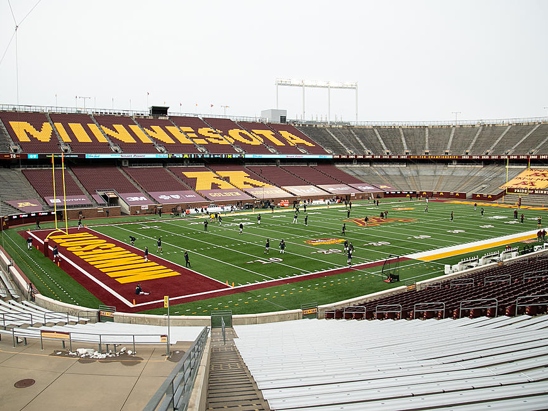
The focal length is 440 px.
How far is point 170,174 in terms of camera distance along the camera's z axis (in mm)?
60433

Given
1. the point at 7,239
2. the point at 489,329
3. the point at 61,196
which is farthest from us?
the point at 61,196

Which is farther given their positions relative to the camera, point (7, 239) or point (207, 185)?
point (207, 185)

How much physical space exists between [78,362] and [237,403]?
433 cm

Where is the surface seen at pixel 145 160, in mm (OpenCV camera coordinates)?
(-18220, -6346, 63321)

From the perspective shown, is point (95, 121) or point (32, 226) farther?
point (95, 121)

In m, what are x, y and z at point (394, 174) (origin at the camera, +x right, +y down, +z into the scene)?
(21.07, -5.51, 77.00)

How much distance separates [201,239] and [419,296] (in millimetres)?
20039

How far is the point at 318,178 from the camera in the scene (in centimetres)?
6960

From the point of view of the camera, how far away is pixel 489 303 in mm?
12753

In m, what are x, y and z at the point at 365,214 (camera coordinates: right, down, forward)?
(9.85, 0.95, 47.17)

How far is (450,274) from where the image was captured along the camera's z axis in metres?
22.0

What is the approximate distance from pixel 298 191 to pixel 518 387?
57.4 meters

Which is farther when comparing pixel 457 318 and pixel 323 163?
pixel 323 163

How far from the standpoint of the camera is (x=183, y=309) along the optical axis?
18.2 metres

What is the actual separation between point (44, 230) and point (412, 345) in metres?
37.1

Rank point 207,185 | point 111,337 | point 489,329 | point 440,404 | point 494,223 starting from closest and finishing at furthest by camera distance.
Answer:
point 440,404 → point 489,329 → point 111,337 → point 494,223 → point 207,185

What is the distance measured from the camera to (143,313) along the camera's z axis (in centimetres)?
1773

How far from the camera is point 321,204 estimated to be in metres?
57.4

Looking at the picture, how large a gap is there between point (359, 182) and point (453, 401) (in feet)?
222

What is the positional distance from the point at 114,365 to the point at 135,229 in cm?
3146

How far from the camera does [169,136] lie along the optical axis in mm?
67229

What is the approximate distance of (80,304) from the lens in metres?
18.6
